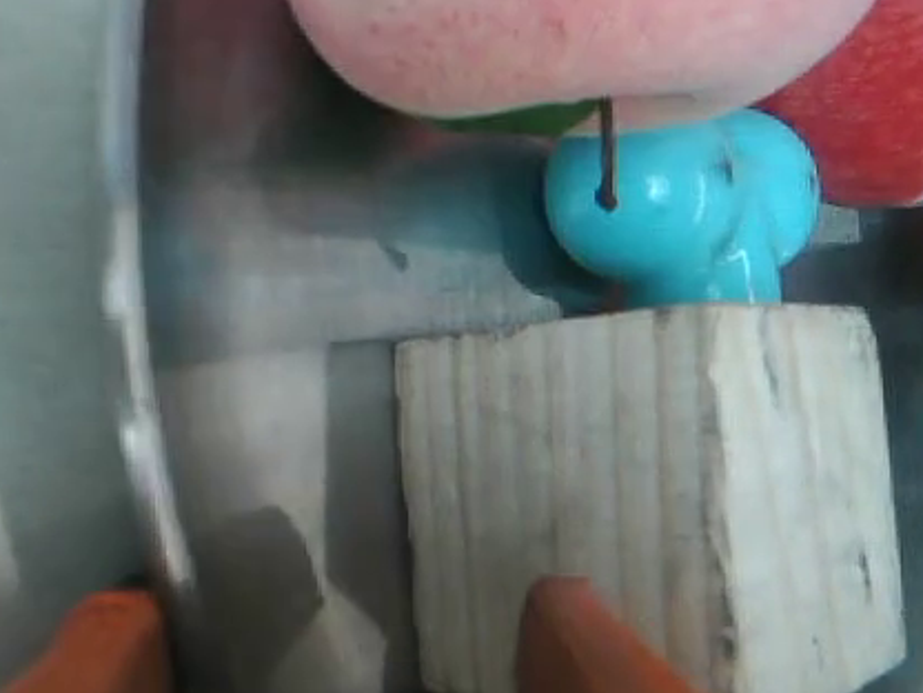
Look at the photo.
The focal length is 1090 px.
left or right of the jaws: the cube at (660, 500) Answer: Right
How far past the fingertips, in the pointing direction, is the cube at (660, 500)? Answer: 0.4 in
